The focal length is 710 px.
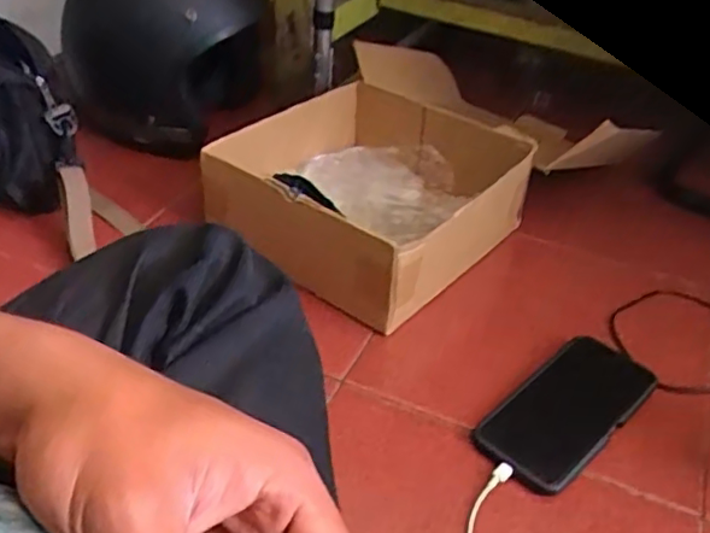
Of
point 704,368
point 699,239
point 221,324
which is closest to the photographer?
point 221,324

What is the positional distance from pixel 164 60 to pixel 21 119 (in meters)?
0.308

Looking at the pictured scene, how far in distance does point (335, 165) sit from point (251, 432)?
0.658m

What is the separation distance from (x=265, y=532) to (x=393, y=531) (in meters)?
0.318

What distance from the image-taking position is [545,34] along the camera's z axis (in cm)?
89.8

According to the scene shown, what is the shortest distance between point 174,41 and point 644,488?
78.2 centimetres

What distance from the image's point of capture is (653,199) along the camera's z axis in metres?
0.794

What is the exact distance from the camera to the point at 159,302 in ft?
1.017

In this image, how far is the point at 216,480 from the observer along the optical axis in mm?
210

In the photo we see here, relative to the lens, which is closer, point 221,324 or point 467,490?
point 221,324

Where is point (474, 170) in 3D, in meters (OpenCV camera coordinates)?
(0.131, -0.105, 0.777)

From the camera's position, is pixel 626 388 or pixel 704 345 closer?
pixel 626 388

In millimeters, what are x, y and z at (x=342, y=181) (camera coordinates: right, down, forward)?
(-14, -101, 845)

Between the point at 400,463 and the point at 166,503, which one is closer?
the point at 166,503

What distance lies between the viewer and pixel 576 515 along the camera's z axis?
52.2cm

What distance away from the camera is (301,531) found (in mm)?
214

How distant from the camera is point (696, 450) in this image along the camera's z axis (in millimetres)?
564

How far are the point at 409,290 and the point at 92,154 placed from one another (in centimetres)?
49.0

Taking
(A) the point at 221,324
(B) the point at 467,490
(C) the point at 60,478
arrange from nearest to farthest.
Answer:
1. (C) the point at 60,478
2. (A) the point at 221,324
3. (B) the point at 467,490

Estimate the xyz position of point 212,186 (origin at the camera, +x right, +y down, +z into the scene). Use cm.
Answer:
(-15.1, -8.5, 75.2)

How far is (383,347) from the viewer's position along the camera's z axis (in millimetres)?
647

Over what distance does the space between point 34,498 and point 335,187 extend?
65.9 centimetres

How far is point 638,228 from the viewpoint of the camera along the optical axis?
781 millimetres
